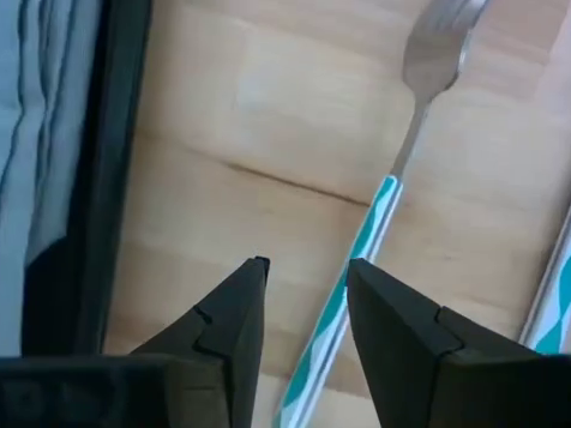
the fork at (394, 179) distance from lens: 14.2 centimetres
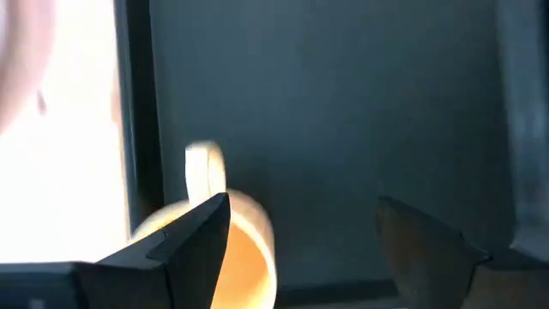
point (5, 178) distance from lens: 23.6 centimetres
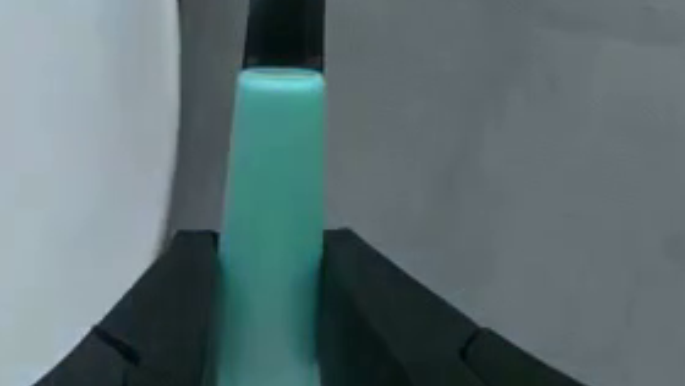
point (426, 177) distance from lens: 13.1 centimetres
